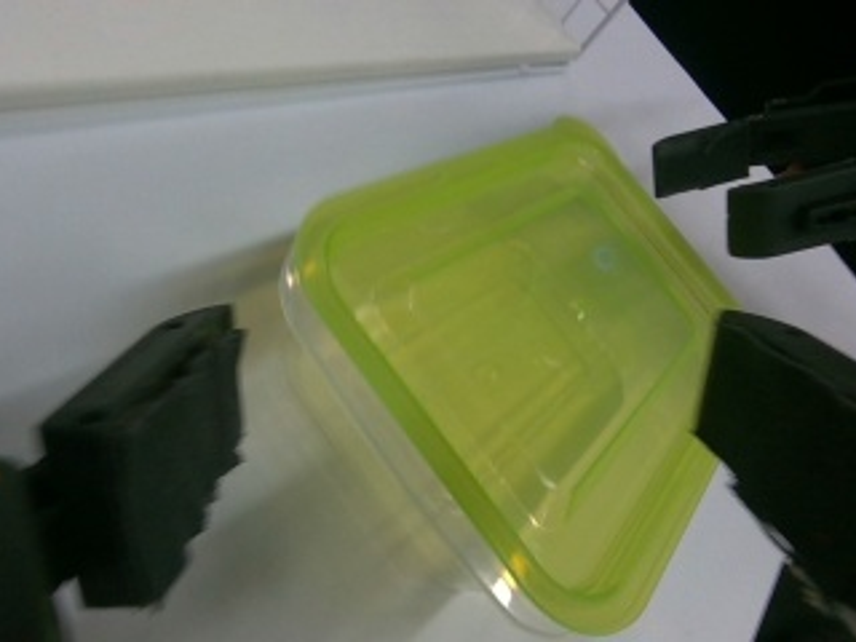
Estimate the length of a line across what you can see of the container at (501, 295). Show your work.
True size ~ 11.1 cm
Edges: (384, 179), (677, 541)
Size in the image = sqrt((677 - 384)**2 + (541 - 179)**2) = 466 px
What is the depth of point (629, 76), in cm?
40.1
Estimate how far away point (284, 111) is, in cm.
21.1
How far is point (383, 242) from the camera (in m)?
0.200
